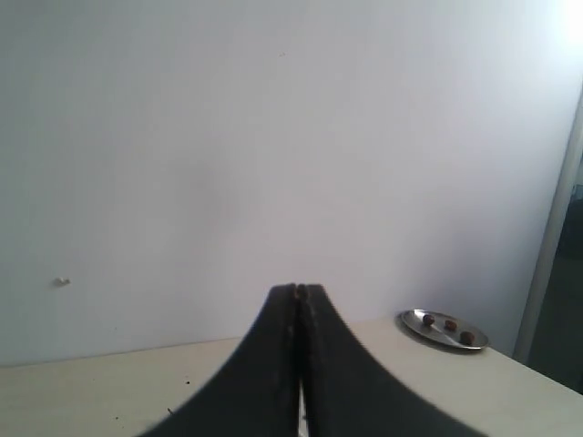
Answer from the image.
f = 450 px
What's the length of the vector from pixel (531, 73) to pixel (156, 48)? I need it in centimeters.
About 74.2 cm, straight-line.
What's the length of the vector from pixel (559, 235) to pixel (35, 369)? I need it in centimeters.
About 108.0 cm, straight-line.
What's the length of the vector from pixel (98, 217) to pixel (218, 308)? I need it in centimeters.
About 24.9 cm, straight-line.
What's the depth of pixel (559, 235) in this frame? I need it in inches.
Depth: 41.4 in.
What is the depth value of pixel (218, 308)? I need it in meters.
0.757 m or so.
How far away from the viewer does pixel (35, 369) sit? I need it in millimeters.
The depth is 642 mm.
